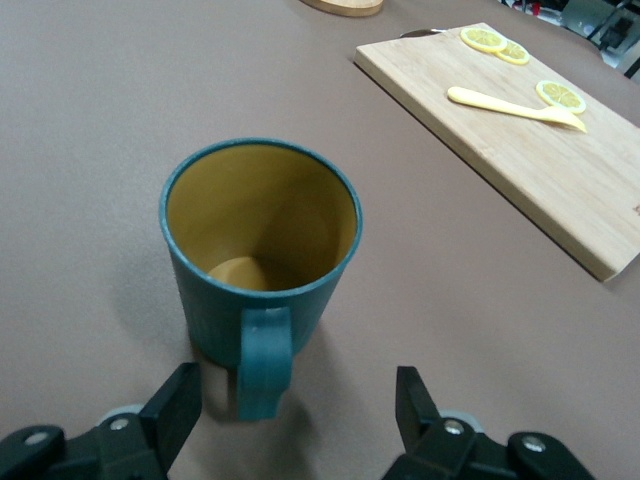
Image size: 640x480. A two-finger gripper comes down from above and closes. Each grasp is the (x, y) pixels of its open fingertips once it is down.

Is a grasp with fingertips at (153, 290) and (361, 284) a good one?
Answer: Yes

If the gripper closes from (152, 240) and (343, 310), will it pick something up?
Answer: Yes

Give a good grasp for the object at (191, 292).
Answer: [[158, 230], [346, 296]]

